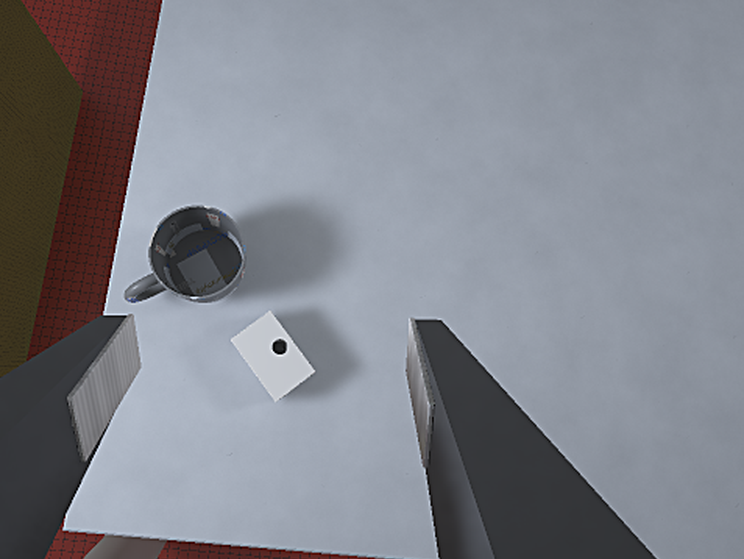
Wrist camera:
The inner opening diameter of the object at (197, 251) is 7 centimetres.
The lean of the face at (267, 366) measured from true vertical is 90 deg.
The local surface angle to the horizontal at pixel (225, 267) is 0 deg.
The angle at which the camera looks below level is 77 deg.
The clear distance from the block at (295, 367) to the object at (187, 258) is 3 centimetres.
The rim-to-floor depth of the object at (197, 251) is 6 centimetres.
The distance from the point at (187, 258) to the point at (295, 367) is 14 centimetres.
